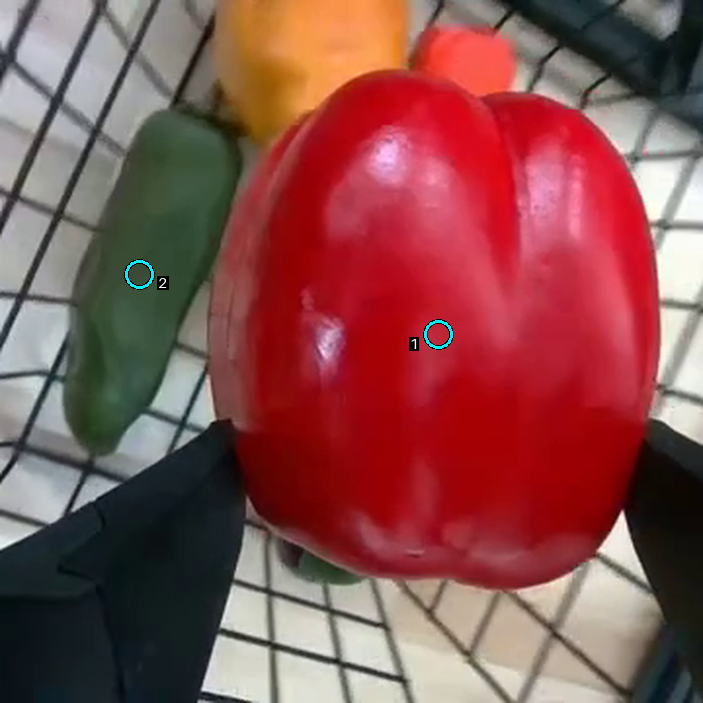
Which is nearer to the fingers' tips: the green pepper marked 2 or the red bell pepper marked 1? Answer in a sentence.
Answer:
When the green pepper marked 2 and the red bell pepper marked 1 are compared by distance to the fingertips, the closer is the red bell pepper.
